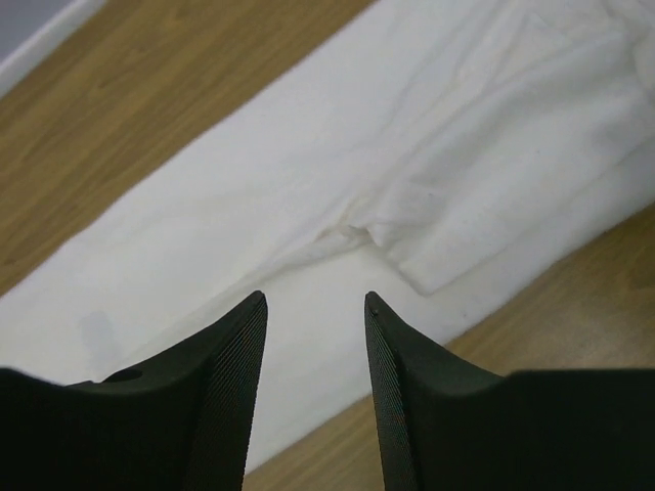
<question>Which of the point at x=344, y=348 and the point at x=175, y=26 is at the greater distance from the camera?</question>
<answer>the point at x=175, y=26</answer>
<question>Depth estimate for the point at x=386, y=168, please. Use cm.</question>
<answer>28.0 cm</answer>
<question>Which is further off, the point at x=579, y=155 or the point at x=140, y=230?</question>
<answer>the point at x=140, y=230</answer>
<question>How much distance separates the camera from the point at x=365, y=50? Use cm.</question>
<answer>29.8 cm</answer>
